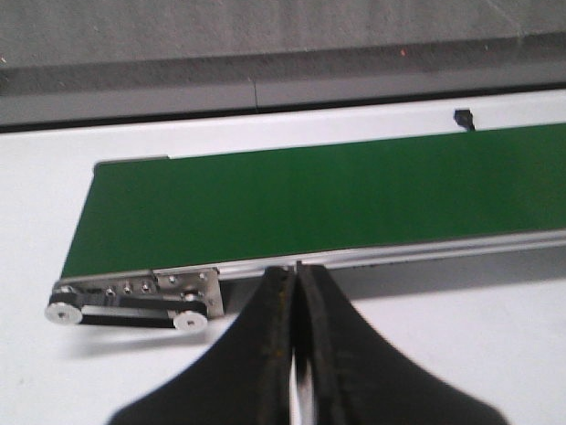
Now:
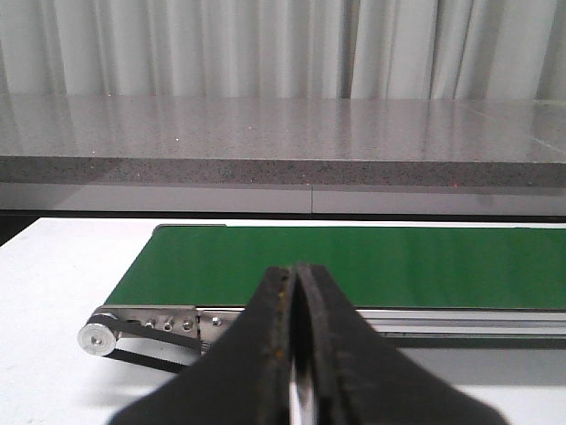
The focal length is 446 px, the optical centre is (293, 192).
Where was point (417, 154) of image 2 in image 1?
[363, 33]
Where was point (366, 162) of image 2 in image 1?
[309, 51]
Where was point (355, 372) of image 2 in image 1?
on the gripper
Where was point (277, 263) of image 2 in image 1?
[225, 203]
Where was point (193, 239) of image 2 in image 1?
[136, 178]
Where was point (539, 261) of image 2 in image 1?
[469, 175]
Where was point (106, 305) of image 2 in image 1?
[63, 279]
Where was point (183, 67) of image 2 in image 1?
out of view
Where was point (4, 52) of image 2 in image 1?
out of view
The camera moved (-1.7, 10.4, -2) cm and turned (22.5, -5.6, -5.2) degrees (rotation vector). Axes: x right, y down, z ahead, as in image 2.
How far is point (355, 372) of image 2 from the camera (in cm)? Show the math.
Match in image 1: it moves with the camera, so can't triangulate
Depth by eye ~ 7.0 cm
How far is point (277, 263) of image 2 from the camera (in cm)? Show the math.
Match in image 1: (225, 203)
Lens distortion: small
Without the rotation = (225, 203) rotated by (-22.5, 5.6, 5.2) degrees = (256, 383)
Disparity in y = 383 - 263 = 120 px
Pixels from centre = 383 - 192 = 191 px
Depth = (focal length * move down - pixels from centre * move ahead) / disparity = (446 * 10.4 - 191 * (-2)) / 120 = (4638.4 - (-382)) / 120 = 5020.4 / 120 = 41.8 cm
